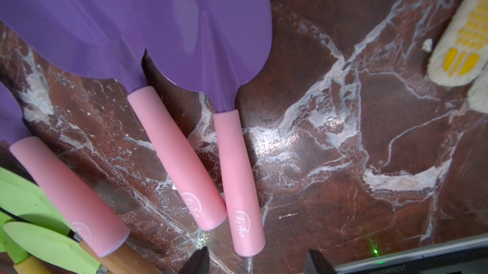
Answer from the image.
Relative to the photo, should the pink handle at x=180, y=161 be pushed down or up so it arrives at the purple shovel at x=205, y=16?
Up.

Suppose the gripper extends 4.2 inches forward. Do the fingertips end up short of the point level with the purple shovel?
No.

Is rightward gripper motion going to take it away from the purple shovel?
Yes.

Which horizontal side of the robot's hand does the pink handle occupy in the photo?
Left.

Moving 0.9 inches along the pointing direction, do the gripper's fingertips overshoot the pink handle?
No.

